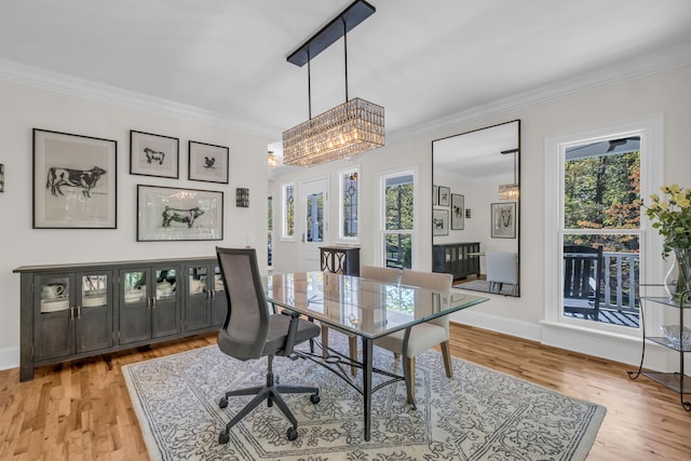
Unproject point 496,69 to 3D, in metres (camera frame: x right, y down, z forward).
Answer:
(1.33, -1.42, 2.86)

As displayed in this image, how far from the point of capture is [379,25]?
2.24 metres

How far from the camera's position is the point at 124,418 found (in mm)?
2070

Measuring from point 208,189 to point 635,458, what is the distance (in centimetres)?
419

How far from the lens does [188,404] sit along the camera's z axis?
7.31 feet

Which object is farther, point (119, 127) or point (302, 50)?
point (119, 127)

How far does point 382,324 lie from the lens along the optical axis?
165 centimetres

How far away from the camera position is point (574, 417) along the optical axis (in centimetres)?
206

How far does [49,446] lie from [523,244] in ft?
13.5

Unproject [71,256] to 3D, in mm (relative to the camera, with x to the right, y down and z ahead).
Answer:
(-2582, 244, 3061)

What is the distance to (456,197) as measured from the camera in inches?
165

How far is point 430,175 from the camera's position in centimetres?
432

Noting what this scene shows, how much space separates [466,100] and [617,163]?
5.03 ft

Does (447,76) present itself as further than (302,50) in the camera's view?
Yes

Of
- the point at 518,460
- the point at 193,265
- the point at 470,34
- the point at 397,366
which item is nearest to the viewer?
the point at 518,460

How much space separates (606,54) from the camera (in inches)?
104

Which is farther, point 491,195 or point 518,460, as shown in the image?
point 491,195

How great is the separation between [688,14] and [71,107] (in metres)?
4.94

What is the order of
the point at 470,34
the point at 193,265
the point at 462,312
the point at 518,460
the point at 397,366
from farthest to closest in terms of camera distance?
1. the point at 462,312
2. the point at 193,265
3. the point at 397,366
4. the point at 470,34
5. the point at 518,460

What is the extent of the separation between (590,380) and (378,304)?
1.93 m

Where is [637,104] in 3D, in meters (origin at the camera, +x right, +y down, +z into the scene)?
(2.52, -1.09, 2.80)

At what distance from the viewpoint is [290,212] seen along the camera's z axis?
6.85 meters

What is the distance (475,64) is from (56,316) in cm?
416
